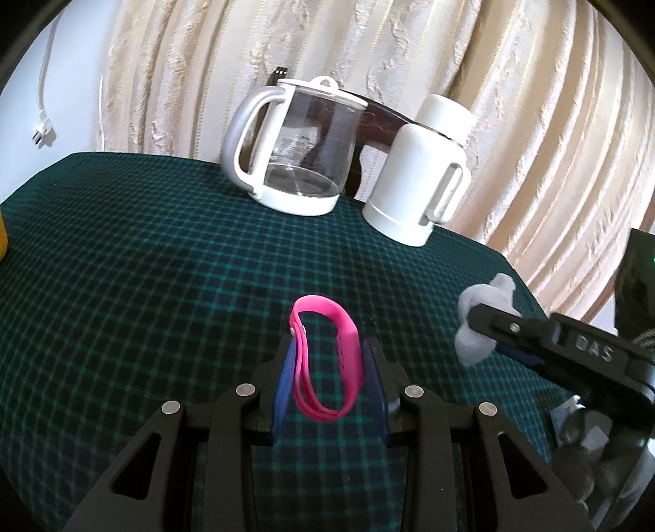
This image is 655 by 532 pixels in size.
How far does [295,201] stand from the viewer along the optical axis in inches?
12.95

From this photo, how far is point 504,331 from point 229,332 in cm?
18.8

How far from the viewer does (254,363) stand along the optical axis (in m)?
0.167

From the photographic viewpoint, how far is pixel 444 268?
37.6 cm

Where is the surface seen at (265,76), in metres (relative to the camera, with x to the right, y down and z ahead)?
(-0.145, -0.466, 0.438)

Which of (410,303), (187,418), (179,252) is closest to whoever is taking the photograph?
(187,418)

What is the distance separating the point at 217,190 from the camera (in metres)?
0.336

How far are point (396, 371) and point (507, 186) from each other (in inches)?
27.88

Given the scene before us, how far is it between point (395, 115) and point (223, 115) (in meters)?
0.392

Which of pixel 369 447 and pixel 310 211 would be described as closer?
pixel 369 447

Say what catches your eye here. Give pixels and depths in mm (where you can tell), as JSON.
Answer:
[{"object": "pink silicone band", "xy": [328, 360]}, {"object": "green checked table", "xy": [143, 254], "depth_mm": 201}]

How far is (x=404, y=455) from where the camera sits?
141mm

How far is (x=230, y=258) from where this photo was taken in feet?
0.780

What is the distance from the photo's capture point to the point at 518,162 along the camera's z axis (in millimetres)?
486

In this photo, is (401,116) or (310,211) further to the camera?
(401,116)

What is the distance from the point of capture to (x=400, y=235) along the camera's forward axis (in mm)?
380

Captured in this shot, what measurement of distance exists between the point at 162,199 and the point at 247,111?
16.4cm

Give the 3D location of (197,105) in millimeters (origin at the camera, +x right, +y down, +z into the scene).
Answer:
(-302, -395, 423)
